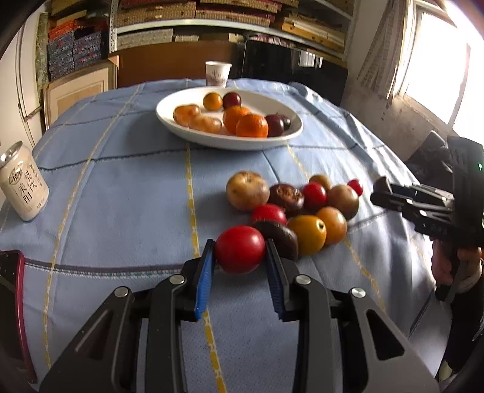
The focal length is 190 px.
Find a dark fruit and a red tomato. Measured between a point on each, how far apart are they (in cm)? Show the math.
Dark fruit: at (284, 239), depth ~ 13.0 cm
Red tomato: at (241, 246), depth ~ 10.2 cm
Difference in the image plane ~ 3.2 cm
Depth difference = 13.0 - 10.2 = 2.8 cm
Distance = sqrt(difference in the image plane**2 + depth difference**2) = sqrt(3.2**2 + 2.8**2) = 4.3 cm
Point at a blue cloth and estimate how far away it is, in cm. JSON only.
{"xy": [113, 224], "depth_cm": 15.2}
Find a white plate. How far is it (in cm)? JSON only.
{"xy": [259, 104], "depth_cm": 37.2}
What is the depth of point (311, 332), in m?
0.044
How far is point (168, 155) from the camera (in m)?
0.233
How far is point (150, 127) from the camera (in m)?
0.280
